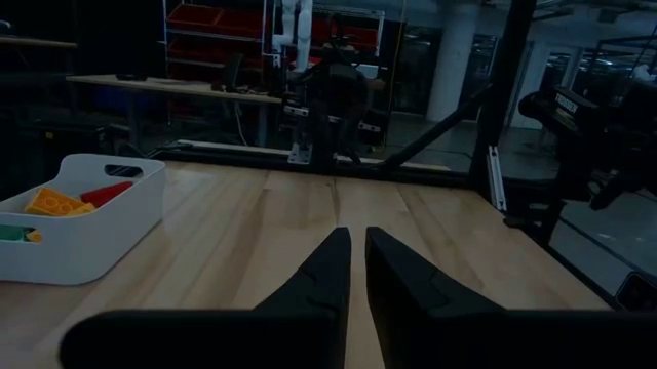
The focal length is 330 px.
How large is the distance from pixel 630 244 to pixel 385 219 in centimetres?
317.9

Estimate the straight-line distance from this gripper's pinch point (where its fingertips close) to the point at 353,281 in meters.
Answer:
0.306

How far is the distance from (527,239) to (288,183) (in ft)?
1.474

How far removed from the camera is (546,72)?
421.4 centimetres

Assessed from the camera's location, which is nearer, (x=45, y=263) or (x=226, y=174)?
(x=45, y=263)

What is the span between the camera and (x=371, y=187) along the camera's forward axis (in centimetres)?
72.8

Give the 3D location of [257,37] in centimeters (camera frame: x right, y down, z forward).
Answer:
(-72.4, -148.0, 326.1)

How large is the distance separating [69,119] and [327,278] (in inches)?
118.10

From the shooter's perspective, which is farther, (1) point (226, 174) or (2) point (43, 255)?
(1) point (226, 174)

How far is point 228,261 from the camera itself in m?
0.410

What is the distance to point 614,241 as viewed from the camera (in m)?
2.713

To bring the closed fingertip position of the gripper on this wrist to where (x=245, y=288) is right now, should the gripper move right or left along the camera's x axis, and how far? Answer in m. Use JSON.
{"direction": "left", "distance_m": 0.103}

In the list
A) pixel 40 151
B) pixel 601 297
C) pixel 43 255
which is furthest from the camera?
pixel 40 151

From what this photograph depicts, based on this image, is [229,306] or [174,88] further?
[174,88]

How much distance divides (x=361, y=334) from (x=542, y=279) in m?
0.289

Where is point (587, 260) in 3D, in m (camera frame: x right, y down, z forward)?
(1.857, 0.532, 2.376)

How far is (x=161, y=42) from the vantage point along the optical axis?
3.286 meters

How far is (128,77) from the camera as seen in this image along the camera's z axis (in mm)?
3162

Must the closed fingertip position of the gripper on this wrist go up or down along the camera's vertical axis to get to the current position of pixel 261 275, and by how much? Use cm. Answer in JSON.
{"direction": "down", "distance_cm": 8.5}

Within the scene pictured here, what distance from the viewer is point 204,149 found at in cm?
80.7

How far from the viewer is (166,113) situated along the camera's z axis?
3.400m

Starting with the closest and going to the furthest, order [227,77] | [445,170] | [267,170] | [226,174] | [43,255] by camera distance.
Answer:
[43,255], [226,174], [267,170], [445,170], [227,77]

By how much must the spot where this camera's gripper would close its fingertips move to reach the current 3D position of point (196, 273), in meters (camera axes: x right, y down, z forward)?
(-0.165, 0.080, 0.272)

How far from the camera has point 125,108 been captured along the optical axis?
3244mm

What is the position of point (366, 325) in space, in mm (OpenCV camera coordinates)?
(36, 139, 333)

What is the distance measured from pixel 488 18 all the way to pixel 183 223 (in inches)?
187.14

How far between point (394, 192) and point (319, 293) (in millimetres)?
667
